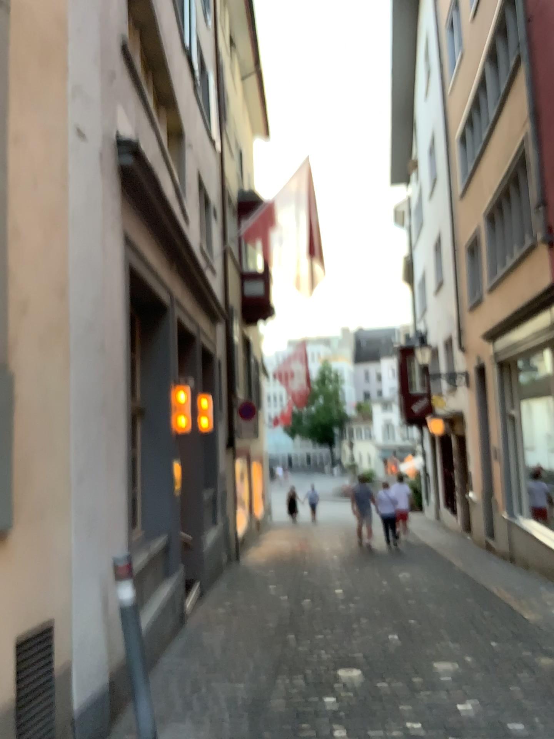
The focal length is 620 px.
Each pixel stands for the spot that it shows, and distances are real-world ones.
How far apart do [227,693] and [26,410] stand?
2.45 m

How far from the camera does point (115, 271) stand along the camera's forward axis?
171 inches

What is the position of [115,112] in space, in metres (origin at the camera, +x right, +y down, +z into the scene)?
(-1.13, -1.75, 4.38)

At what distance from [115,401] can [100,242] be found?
1.07 m

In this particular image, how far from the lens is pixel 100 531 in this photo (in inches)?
148

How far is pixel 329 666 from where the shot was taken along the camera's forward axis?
437 cm

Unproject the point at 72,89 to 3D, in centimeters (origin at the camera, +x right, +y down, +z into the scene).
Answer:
(-116, -154, 353)

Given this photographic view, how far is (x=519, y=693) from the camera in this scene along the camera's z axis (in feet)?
12.5

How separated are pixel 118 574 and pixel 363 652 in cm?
205

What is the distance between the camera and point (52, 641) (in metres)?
3.07

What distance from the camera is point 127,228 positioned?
478cm

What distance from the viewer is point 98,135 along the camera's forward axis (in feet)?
12.9

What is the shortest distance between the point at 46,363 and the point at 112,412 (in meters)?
1.11

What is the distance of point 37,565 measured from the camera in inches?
118

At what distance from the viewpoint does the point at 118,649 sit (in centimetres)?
359

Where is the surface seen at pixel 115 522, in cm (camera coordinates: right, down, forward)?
(-105, 106, 409)

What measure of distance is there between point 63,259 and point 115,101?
1.65 m
